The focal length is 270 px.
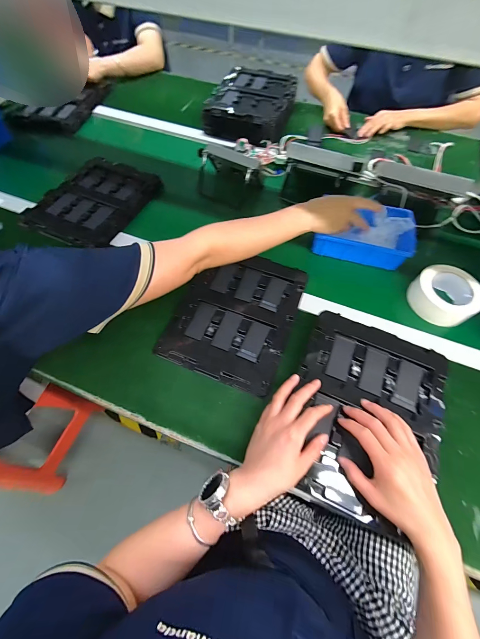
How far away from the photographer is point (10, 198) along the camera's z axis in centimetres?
69.8

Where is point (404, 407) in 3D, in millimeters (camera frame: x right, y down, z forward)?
(253, 135, 420)

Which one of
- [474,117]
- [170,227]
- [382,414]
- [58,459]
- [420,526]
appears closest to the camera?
[420,526]

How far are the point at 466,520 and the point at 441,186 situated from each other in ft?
2.069

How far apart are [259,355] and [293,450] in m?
0.175

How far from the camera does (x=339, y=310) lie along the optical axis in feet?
1.687

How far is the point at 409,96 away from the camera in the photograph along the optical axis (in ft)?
2.723

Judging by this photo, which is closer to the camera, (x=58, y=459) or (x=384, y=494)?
(x=384, y=494)

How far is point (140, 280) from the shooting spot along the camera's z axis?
0.403 m

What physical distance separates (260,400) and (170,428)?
0.151m

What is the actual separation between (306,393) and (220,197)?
1.799 feet

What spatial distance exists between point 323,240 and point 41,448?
1399mm

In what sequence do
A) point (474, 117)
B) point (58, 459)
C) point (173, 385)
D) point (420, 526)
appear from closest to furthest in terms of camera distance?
1. point (420, 526)
2. point (173, 385)
3. point (474, 117)
4. point (58, 459)

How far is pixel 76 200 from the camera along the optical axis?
2.165ft

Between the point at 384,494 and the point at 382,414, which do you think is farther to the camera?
the point at 382,414

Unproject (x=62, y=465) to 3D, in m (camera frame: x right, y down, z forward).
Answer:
(-0.638, 0.524, 1.020)

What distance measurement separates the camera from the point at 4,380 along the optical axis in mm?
425

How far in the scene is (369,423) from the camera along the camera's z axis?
0.378 metres

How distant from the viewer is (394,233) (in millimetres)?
569

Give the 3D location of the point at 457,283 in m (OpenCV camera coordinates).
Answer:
(0.425, -0.071, 0.525)

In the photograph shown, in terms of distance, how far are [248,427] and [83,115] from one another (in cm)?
103.8

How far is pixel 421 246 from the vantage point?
0.753 m

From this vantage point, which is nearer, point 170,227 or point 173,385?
point 173,385
